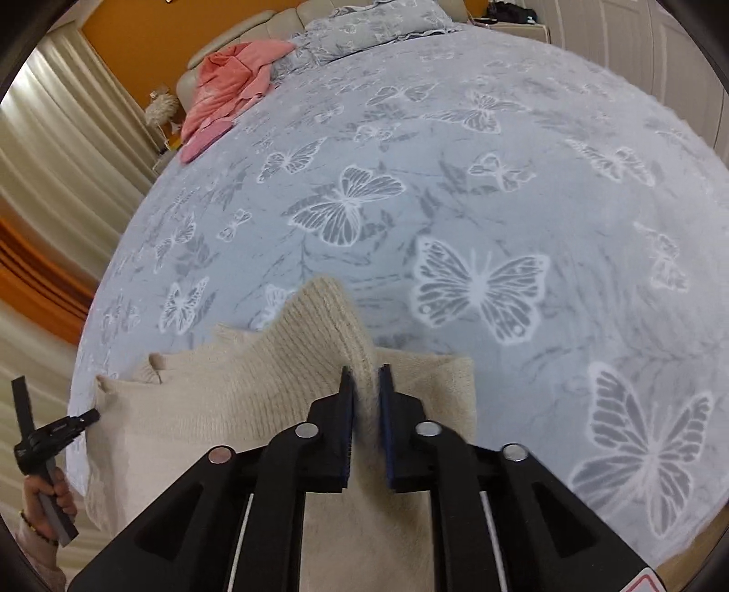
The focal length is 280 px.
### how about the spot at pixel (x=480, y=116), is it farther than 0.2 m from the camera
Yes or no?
yes

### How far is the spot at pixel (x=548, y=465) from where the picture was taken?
about 12.6 cm

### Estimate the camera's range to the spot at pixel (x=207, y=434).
about 20.6 cm

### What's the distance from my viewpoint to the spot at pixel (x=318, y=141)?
about 41.7 cm

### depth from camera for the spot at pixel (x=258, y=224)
about 34.7 cm

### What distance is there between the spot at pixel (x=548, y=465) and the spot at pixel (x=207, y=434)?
about 26.8 cm

